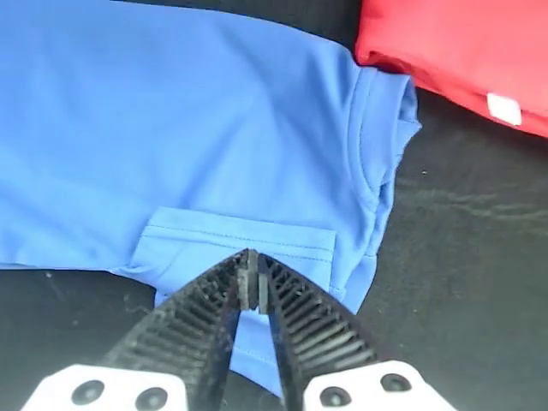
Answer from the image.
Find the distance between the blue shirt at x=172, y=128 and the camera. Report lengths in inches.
8.9

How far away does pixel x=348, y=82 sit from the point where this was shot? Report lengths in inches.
7.6

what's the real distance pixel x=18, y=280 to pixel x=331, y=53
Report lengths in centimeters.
23.6

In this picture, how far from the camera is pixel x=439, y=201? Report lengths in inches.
9.3

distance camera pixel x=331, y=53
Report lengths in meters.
0.200

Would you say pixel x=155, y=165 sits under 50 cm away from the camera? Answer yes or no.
Yes

